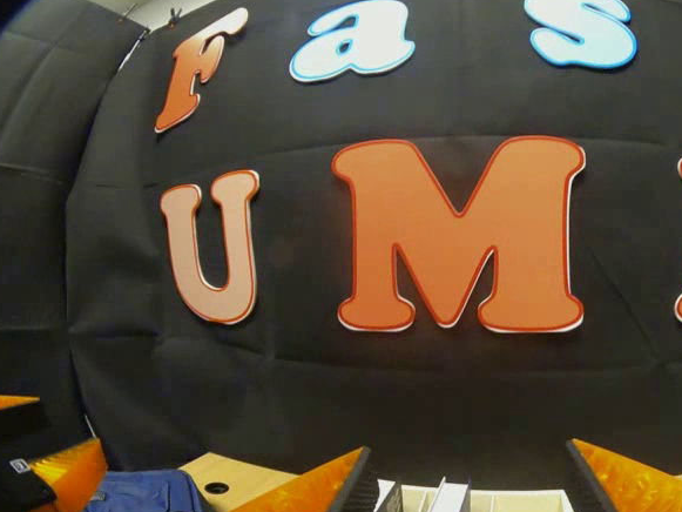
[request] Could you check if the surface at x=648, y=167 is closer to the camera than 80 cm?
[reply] Yes
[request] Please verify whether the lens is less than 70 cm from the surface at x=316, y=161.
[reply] Yes
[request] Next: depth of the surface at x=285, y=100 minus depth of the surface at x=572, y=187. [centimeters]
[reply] 18.8 cm
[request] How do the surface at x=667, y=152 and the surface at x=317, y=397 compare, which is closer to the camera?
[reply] The surface at x=667, y=152
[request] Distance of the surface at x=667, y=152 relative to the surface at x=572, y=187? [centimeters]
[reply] 16.7 cm
